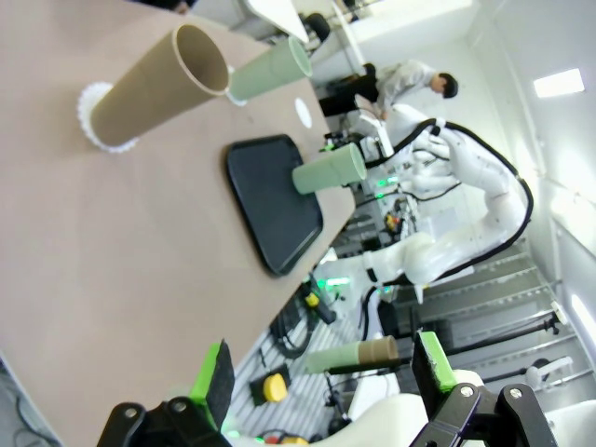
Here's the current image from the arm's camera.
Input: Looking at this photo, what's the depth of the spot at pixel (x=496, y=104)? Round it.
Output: 410 cm
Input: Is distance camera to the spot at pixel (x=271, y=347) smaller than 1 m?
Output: yes
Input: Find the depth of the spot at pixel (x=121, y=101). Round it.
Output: 30 cm
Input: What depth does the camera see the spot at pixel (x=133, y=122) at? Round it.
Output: 32 cm
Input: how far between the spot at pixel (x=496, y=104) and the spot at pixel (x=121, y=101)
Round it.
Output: 516 cm
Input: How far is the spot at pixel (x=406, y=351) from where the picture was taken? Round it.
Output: 366 cm
